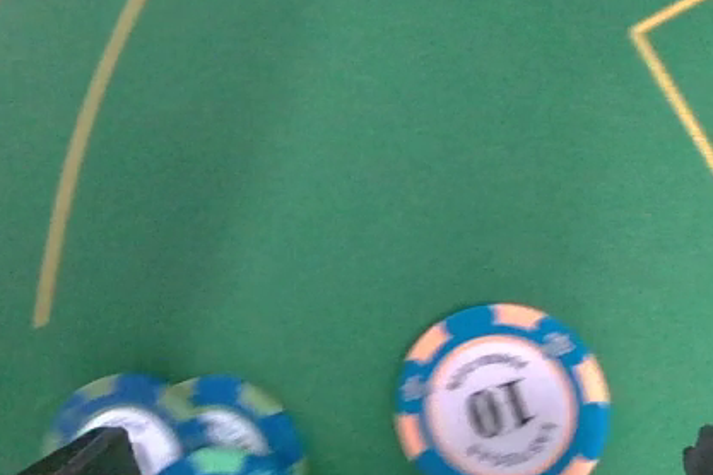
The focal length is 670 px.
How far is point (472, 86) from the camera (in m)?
0.136
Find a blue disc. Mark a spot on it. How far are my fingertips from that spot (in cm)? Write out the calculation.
Where the fingertips would meet: pixel (409, 470), depth ≈ 9.5 cm
Blue disc: pixel (501, 416), depth ≈ 12.9 cm
Ahead = object depth − fingertip depth = 12.9 − 9.5 = 3.4 cm
Right of the fingertips ≈ 1.8 cm
Down from the fingertips ≈ 0.2 cm
Straight-line distance = √(ahead² + right² + down²) = √(3.4² + 1.8² + 0.2²) = 3.9 cm
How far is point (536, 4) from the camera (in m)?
0.134
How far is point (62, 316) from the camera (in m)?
0.154
